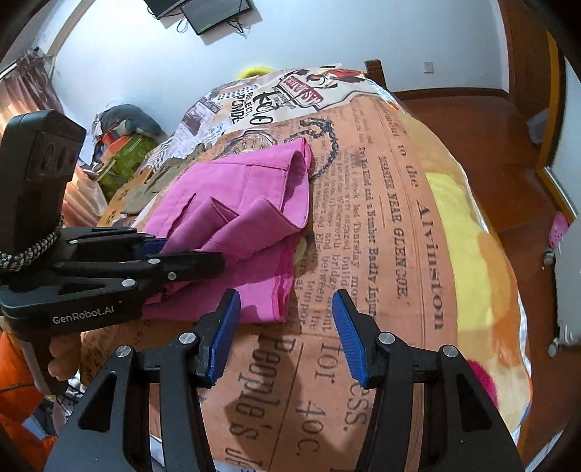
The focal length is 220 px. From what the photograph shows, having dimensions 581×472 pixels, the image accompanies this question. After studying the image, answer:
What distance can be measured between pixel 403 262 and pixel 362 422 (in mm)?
122

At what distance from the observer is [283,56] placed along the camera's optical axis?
3.652ft

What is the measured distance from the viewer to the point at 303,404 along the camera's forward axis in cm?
10.6

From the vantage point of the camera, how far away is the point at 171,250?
142 millimetres

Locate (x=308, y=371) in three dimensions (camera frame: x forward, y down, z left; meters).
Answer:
(0.121, 0.080, -0.015)

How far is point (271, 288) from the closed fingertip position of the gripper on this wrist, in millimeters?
20

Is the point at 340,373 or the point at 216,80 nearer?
the point at 340,373

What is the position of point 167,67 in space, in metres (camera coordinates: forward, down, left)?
(1.103, -1.271, 0.853)

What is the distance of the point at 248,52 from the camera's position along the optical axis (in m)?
1.08

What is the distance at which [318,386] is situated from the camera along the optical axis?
0.371ft

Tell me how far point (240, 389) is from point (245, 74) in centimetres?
165.8

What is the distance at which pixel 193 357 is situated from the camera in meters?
0.07

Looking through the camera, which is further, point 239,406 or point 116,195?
point 116,195

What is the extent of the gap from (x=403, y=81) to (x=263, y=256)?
1.78m

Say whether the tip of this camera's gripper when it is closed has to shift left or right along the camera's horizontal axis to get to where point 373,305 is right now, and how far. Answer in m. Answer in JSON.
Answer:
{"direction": "right", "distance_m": 0.063}

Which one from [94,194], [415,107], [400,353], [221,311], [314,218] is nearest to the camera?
[400,353]

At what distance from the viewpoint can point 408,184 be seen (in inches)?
8.02

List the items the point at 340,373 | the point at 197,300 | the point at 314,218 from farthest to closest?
the point at 314,218
the point at 197,300
the point at 340,373

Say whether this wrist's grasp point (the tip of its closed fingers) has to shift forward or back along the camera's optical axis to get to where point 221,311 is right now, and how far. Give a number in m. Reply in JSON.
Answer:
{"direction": "back", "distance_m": 0.035}

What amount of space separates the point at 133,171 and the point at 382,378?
1.84m

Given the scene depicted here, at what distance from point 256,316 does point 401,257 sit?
0.12 m

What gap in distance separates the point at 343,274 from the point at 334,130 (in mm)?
233

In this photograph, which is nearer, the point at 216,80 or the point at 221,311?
the point at 221,311

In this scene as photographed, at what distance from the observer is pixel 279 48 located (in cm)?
106.5

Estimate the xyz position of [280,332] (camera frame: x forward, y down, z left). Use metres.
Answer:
(0.142, 0.061, 0.002)

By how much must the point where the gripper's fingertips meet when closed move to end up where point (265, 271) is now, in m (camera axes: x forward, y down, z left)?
(0.026, -0.016, 0.014)

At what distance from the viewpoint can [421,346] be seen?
119mm
